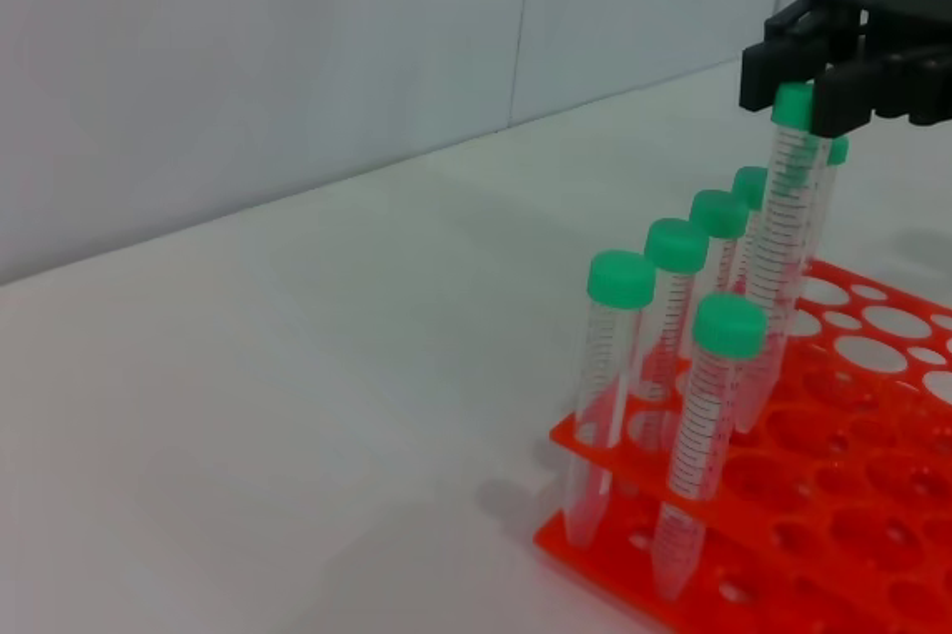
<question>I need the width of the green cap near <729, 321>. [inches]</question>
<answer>About 0.8 in.</answer>
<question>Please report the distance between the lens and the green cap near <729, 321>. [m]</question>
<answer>0.295 m.</answer>
